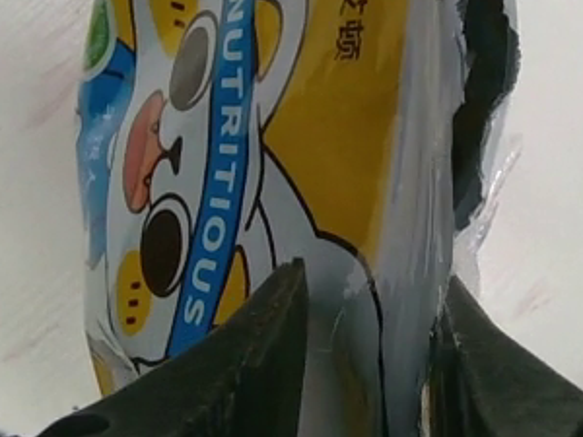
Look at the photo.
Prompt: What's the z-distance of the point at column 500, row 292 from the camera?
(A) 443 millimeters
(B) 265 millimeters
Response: A

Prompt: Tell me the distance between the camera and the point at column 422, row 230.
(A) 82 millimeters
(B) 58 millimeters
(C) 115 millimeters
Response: C

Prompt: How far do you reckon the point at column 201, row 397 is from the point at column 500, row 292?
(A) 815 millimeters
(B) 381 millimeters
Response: B

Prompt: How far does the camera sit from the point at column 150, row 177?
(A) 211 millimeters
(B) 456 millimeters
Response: A

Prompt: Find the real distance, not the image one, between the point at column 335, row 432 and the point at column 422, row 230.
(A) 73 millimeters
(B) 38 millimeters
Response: B

